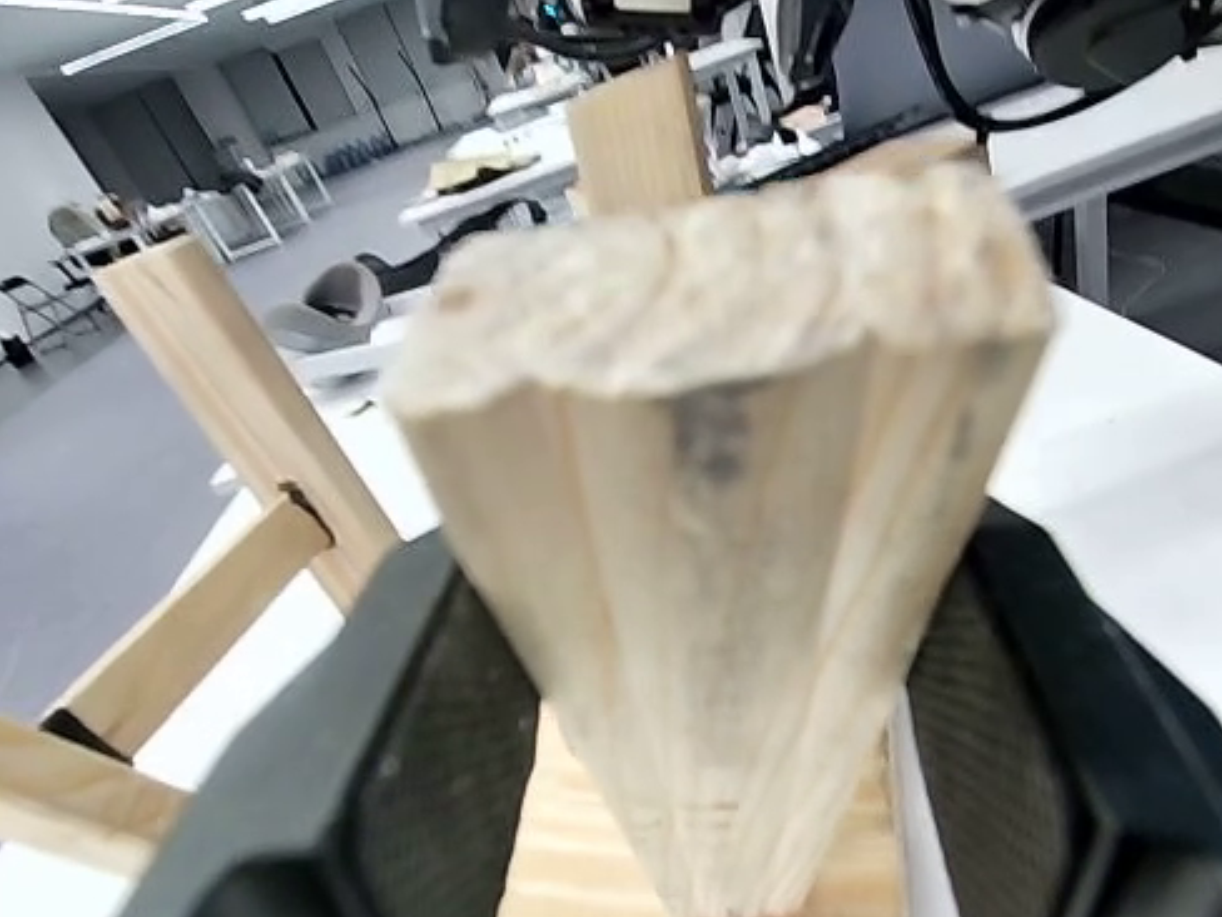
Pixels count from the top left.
Would the wooden strip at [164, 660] appear on the left or right if this photo were shown mirrored?
right
Would the wooden strip have to move rightward in the picture to reach its centre?
yes
